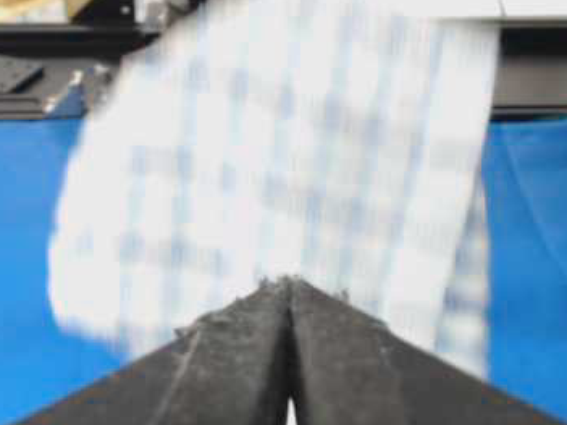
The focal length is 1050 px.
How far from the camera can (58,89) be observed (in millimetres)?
873

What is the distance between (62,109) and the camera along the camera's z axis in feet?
2.721

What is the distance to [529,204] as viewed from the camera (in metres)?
0.728

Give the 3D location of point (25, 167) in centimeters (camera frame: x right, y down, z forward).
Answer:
(-18.6, -3.2, 76.1)

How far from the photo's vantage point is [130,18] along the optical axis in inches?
38.94

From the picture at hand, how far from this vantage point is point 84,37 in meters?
0.952

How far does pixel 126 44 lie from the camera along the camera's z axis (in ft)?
3.129

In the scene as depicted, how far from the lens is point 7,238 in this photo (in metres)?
0.681

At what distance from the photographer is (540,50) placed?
971 millimetres

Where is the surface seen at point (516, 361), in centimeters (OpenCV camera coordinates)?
(13.0, 8.3, 58.1)

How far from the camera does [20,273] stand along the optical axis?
0.647 metres
